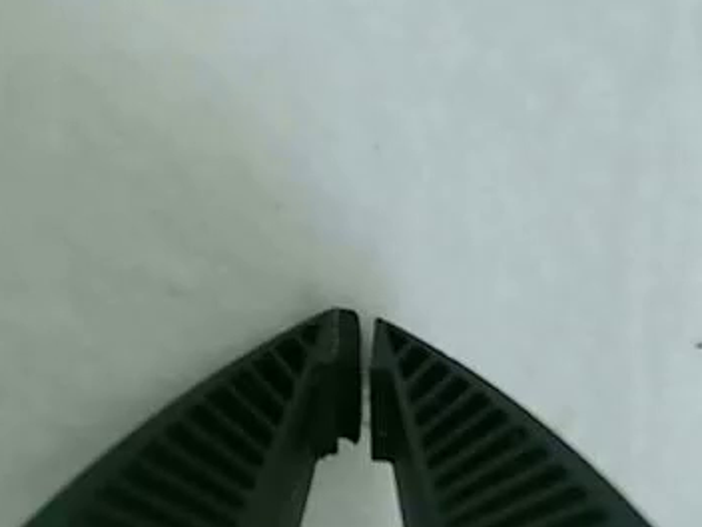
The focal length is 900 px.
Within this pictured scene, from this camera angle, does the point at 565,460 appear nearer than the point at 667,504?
Yes

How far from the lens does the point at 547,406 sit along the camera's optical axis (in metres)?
0.127

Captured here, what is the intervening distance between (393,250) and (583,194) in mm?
27

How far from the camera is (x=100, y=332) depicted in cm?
12.3

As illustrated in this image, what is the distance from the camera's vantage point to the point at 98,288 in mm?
122

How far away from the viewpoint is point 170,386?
12.5 cm

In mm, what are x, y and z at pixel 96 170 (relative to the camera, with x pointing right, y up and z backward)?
(-33, 12, -119)

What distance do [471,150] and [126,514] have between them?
0.062 m

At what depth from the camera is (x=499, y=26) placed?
118 millimetres

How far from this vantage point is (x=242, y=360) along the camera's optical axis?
11.6 cm

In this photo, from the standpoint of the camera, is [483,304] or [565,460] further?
[483,304]

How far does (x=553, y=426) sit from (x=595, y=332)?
15 mm

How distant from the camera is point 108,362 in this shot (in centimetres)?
12.4

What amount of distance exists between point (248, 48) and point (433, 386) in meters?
0.050

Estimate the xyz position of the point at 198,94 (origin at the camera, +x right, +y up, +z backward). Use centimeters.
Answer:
(-2.0, 2.2, -11.8)

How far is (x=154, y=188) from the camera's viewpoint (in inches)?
4.71

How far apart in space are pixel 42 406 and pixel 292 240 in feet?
0.131

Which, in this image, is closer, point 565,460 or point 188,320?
point 565,460

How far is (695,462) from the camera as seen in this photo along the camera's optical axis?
0.130 metres

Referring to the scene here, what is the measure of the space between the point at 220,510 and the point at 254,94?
0.174 ft

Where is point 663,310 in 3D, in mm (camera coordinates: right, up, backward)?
(44, -7, -126)
